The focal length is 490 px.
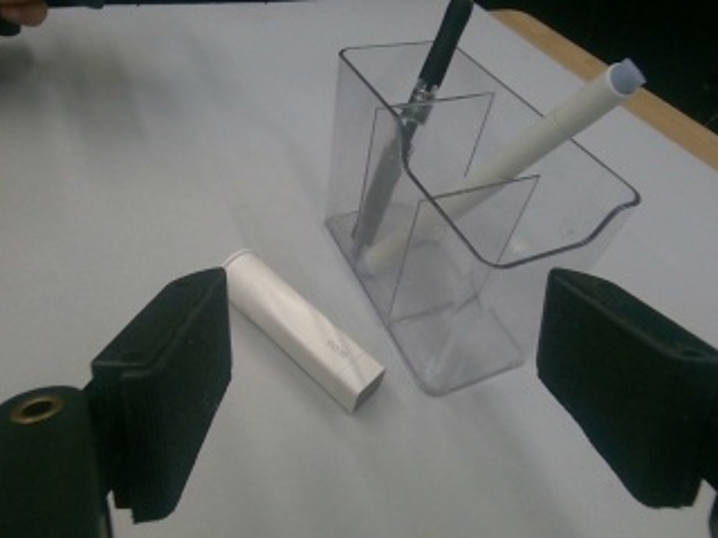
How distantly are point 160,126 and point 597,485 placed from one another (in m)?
0.331

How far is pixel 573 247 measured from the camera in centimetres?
16.9

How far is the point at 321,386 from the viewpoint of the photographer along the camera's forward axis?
212 mm

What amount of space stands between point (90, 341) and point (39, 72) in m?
0.264

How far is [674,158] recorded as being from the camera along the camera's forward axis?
39.3 centimetres

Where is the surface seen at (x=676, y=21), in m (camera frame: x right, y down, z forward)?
(0.842, -0.659, 1.332)

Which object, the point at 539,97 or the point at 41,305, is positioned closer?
the point at 41,305

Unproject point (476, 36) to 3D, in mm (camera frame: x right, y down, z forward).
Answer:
(124, -245, 519)

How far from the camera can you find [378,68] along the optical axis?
0.232 metres

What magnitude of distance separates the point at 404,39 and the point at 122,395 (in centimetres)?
50.2

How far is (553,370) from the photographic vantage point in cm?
9.4

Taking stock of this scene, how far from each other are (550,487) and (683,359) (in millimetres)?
157

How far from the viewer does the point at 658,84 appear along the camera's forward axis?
1.423 meters

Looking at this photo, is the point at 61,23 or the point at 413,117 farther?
the point at 61,23

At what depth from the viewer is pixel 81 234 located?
0.842ft

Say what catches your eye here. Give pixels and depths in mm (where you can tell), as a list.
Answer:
- block [306, 328]: 211 mm
- clear plastic holder [488, 236]

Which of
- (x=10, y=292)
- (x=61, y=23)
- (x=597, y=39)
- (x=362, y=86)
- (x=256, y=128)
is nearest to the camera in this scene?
(x=362, y=86)

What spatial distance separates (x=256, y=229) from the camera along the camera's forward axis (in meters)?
0.278
